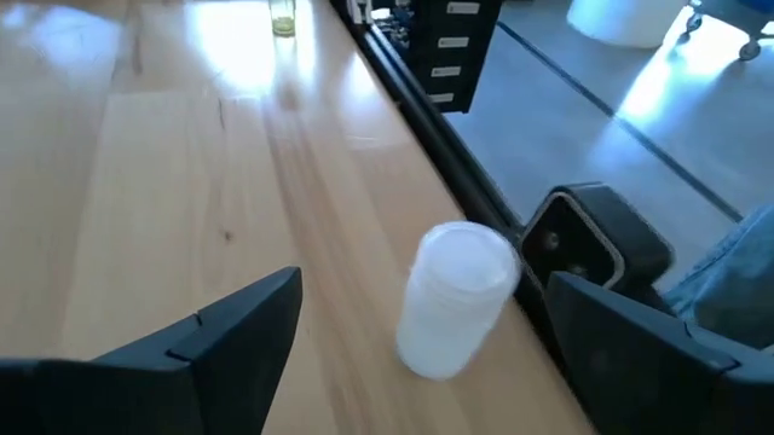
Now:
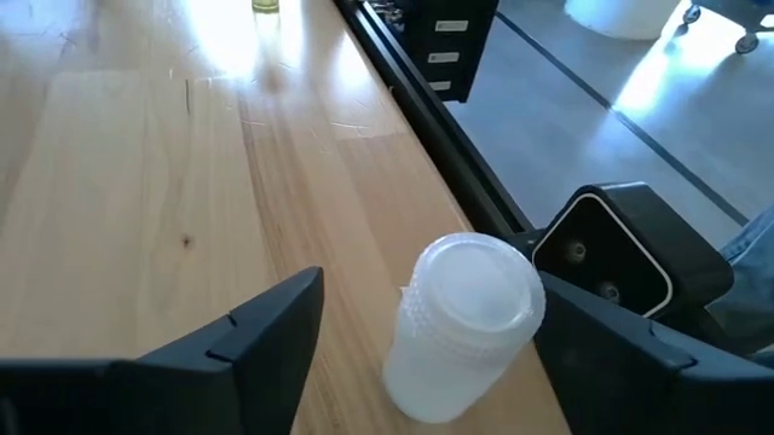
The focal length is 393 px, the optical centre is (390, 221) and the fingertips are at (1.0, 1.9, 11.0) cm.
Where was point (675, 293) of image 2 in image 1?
[626, 270]
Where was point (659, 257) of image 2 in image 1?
[617, 244]
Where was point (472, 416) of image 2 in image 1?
[472, 370]
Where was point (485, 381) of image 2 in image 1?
[479, 332]
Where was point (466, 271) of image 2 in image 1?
[458, 248]
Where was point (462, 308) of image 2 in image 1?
[455, 275]
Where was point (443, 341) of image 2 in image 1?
[442, 300]
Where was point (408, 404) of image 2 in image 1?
[416, 362]
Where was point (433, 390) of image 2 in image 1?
[436, 346]
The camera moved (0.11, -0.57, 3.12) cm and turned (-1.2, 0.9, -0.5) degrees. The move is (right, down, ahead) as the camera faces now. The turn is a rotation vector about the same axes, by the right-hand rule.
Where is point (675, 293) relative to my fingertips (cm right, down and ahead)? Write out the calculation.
In image 1: (626, 270)
Lens distortion: small
Without the rotation = (626, 270) rotated by (1.2, -0.9, 0.5) degrees = (617, 263)
Disparity in x = 617 - 675 = -58 px
Pixels from centre = 617 - 390 = 227 px
Depth = (focal length · move right - pixels from centre · move ahead) / disparity = (393 · 0.11 - 227 · 3.12) / (-58) = (43.23 - 708.24) / (-58) = -665.01 / (-58) = 11.5 cm
Right of the camera ≈ 8.5 cm
Down from the camera ≈ 2.1 cm
Offset = (right, down, depth) - fingertips = (8.5, 2.1, 11.5) - (1.0, 1.9, 11.0) = (7.5, 0.2, 0.5) cm
Between the fingers? no
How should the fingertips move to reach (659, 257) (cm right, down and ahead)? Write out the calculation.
In image 1: (617, 244)
Lens distortion: small
Without the rotation = (617, 244) rotated by (1.2, -0.9, 0.5) degrees = (608, 238)
Disparity in x = 608 - 659 = -51 px
Pixels from centre = 608 - 390 = 218 px
Depth = (focal length · move right - pixels from centre · move ahead) / disparity = (393 · 0.11 - 218 · 3.12) / (-51) = (43.23 - 680.16) / (-51) = -636.93 / (-51) = 12.5 cm
Right of the camera ≈ 8.7 cm
Down from the camera ≈ 1.2 cm
Offset = (right, down, depth) - fingertips = (8.7, 1.2, 12.5) - (1.0, 1.9, 11.0) = (7.7, -0.7, 1.5) cm
Between the fingers? no
